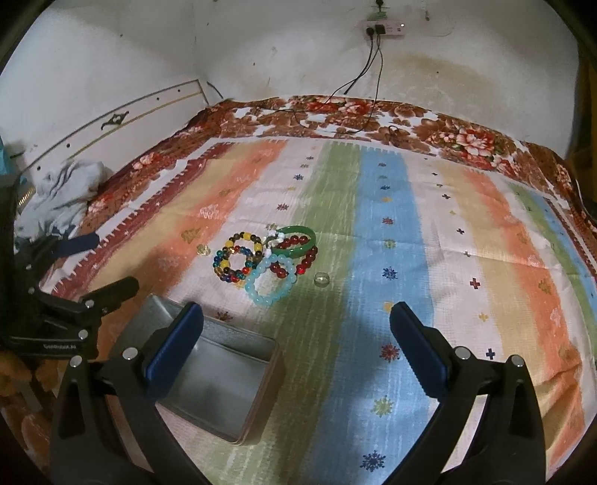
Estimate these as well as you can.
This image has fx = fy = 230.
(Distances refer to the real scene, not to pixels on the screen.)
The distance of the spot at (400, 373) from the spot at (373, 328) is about 6.2 centimeters.
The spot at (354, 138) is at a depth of 67.0 centimeters.
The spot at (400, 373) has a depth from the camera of 19.1 centimeters.
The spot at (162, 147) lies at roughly 71.8 centimeters from the camera.
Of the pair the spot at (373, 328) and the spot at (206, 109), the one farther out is the spot at (206, 109).
